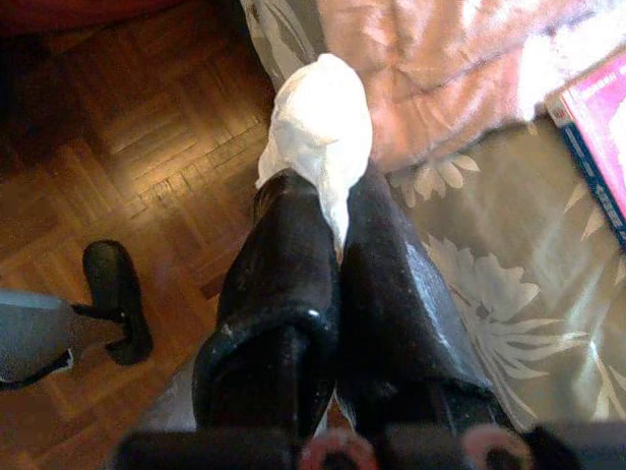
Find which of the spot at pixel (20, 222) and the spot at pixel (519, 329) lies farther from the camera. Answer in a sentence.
Between the spot at pixel (519, 329) and the spot at pixel (20, 222), the one that lies farther from the camera is the spot at pixel (20, 222).

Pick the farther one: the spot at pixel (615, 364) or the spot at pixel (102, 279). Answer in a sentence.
Of the spot at pixel (615, 364) and the spot at pixel (102, 279), the more remote from the camera is the spot at pixel (102, 279).

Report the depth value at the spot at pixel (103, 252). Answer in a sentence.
The camera depth at the spot at pixel (103, 252) is 0.619 metres.

